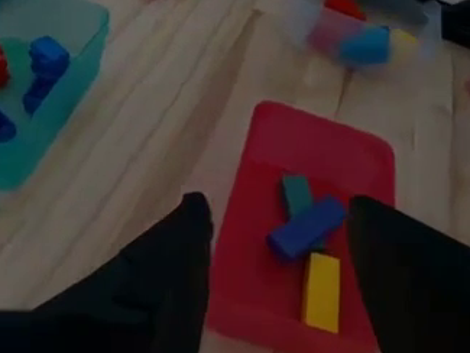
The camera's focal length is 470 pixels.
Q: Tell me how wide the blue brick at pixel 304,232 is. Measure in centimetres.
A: 2.7 cm.
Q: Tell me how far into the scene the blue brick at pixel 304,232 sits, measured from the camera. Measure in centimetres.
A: 37.3 cm.
